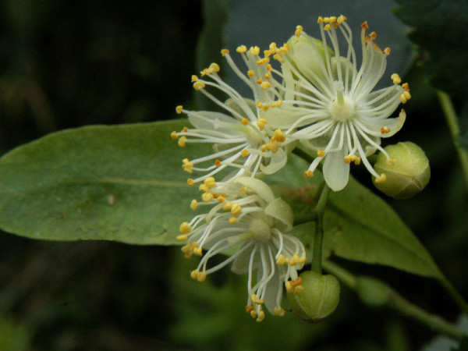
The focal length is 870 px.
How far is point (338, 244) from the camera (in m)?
0.084
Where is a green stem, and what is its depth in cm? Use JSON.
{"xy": [399, 304], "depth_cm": 9.1}
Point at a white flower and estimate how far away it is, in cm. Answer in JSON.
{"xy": [338, 100], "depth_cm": 8.0}
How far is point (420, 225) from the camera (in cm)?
11.8
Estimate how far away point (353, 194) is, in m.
0.086
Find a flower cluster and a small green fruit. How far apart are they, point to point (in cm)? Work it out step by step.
Flower cluster: pixel (267, 142), depth ~ 7.6 cm
Small green fruit: pixel (402, 170), depth ~ 7.3 cm
Offset in the image plane ~ 1.2 cm
Depth offset = 7.6 - 7.3 = 0.3 cm
Total distance = sqrt(offset in the image plane**2 + depth offset**2) = sqrt(1.2**2 + 0.3**2) = 1.2 cm
